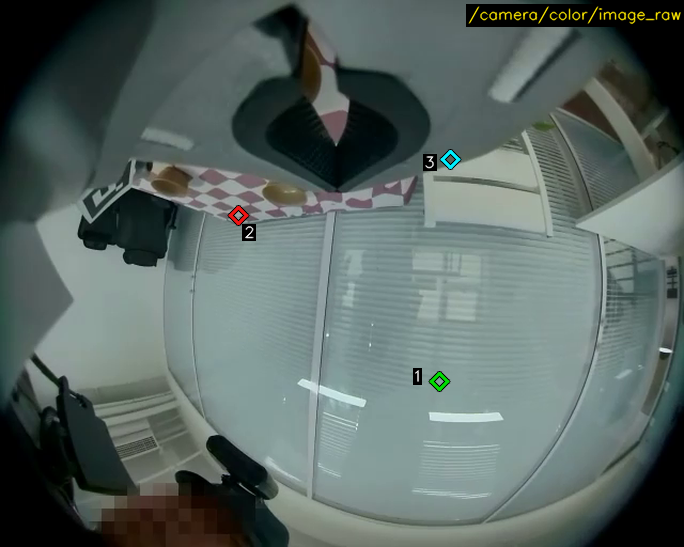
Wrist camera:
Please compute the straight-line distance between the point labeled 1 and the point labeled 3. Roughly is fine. Straight line: 0.54 meters.
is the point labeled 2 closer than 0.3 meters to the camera No
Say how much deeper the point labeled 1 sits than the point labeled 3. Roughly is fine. 0.31 meters, approximately.
